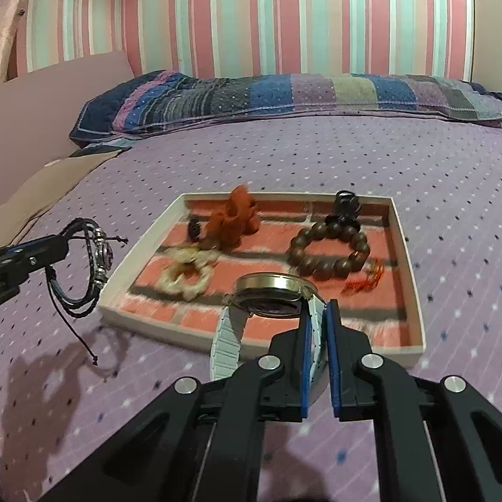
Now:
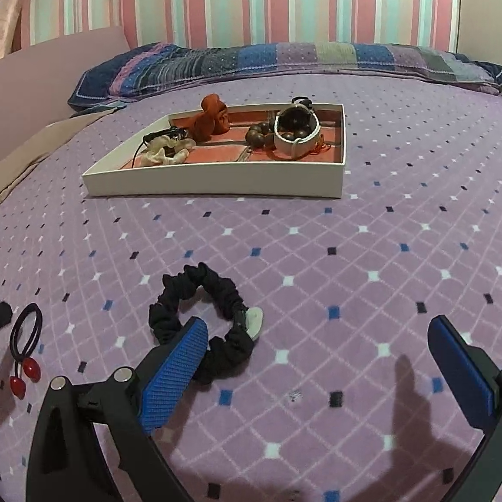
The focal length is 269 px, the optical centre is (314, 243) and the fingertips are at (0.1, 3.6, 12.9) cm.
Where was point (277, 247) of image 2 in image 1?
[361, 451]
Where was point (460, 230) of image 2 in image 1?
out of view
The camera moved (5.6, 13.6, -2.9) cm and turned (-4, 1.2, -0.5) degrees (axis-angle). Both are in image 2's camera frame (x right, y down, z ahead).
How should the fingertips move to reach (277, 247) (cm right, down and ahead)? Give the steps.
In image 1: (361, 451)
Lens distortion: too large to triangulate
Estimated depth ≈ 19.2 cm
Right of the camera = (x − centre x) × depth / focal length = (277 − 314) × 19.2 / 269 = -2.6 cm
Down from the camera = (y − centre y) × depth / focal length = (247 − 243) × 19.2 / 269 = 0.3 cm
Offset = (right, down, depth) − fingertips = (-2.6, 0.3, 19.2) − (0.1, 3.6, 12.9) = (-2.7, -3.3, 6.3) cm
Between the fingers? no
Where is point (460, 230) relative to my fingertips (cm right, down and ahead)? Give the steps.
In image 1: out of view, so can't triangulate
Estimated depth ≈ 20.7 cm
Right of the camera ≈ 12.6 cm
Down from the camera ≈ -1.1 cm
Offset = (right, down, depth) − fingertips = (12.6, -1.1, 20.7) − (0.1, 3.6, 12.9) = (12.5, -4.7, 7.8) cm
Between the fingers? no
